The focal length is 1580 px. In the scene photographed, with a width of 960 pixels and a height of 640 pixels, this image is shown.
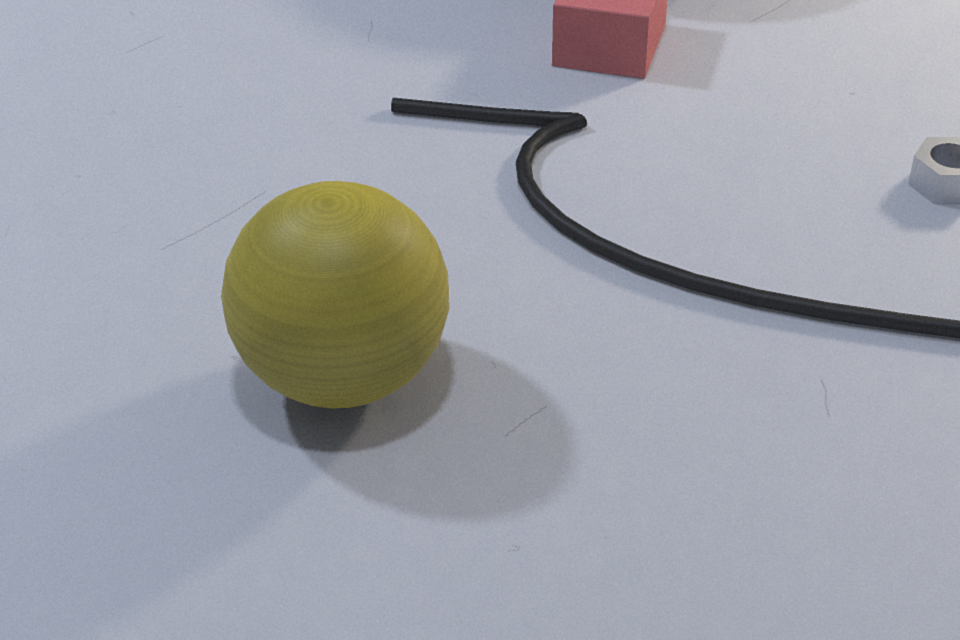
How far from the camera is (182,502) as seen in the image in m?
0.49

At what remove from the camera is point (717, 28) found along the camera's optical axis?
707 mm

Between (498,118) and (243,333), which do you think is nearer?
(243,333)

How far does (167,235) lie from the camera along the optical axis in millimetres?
595

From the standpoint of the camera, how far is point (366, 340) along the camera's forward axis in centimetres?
47.9

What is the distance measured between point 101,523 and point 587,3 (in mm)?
310

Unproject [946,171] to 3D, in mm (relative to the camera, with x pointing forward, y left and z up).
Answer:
(598, -176, 56)

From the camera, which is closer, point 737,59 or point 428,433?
point 428,433

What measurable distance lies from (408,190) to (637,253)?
0.321 feet

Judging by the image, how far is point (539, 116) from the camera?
644 millimetres

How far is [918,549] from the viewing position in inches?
18.64

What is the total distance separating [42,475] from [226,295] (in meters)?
0.08

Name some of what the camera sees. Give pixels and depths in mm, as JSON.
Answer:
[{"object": "block", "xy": [607, 35], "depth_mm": 666}]

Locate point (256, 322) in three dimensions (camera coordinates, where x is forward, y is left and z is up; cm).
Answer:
(48.2, 6.8, -0.1)

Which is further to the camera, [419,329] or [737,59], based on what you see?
[737,59]

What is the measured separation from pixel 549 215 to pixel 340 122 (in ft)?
0.36

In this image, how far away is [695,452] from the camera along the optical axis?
0.51 meters

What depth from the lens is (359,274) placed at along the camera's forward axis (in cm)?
47.5
